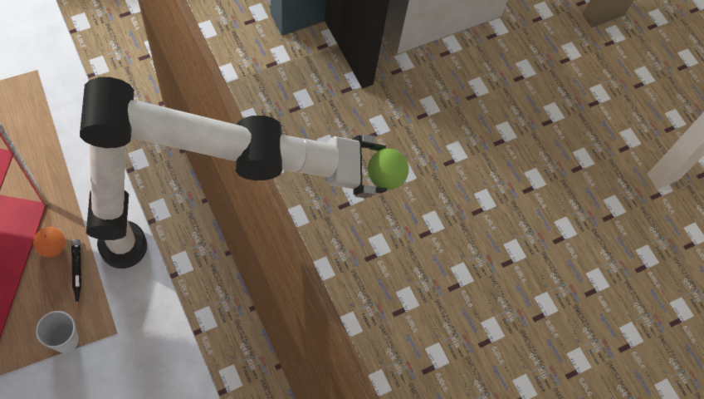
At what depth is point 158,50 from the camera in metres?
2.35

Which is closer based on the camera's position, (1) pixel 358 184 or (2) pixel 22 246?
(1) pixel 358 184

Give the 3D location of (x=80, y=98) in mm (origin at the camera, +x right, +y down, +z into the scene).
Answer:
(-609, -226, 1846)

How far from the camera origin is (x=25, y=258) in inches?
65.93

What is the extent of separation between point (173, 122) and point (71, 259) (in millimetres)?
586

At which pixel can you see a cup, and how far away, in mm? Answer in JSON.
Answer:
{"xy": [57, 332], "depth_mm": 1618}

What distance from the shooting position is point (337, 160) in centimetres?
135.7

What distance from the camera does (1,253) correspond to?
1.67m

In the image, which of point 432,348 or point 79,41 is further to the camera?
point 79,41

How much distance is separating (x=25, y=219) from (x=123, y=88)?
2.092ft

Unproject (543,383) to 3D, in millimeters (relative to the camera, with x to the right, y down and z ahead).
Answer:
(595, 571, 2560)

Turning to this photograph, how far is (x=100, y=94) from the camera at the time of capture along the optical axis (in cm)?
119.2

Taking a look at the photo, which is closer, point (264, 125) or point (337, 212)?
point (264, 125)

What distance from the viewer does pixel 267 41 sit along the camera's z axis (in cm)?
300.8

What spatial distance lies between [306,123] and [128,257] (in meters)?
1.31

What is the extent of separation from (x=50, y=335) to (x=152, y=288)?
0.695ft

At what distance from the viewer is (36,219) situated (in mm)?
1711

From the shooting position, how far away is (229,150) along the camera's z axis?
4.174 ft
